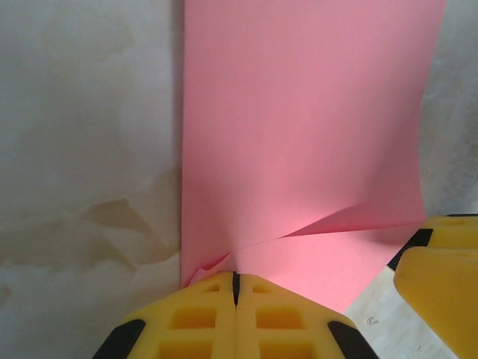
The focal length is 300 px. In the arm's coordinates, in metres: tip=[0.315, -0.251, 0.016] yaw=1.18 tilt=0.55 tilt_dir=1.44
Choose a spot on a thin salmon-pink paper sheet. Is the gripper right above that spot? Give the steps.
Thin salmon-pink paper sheet: at (299, 134)
Going straight down, the gripper lands at: (232, 284)
Gap right in the image ≈ 0.023 m
Gap up in the image ≈ 0.047 m
Image right, in the arm's axes = (cos(yaw), sin(yaw)) = (cos(1.18), sin(1.18)) = (0.381, 0.925)
Image up, in the arm's axes = (-sin(yaw), cos(yaw)) = (-0.925, 0.381)
Move = gap right × image right + gap up × image up = 0.023 × (0.381, 0.925) + 0.047 × (-0.925, 0.381) = (-0.035, 0.039) m
Target = tip + move = (0.315, -0.251) + (-0.035, 0.039) = (0.280, -0.212) m
Distance to move = √((-0.035)² + 0.039²) = 0.052 m
Lined up (within 0.02 m)? 0.052 ≥ 0.02, so no
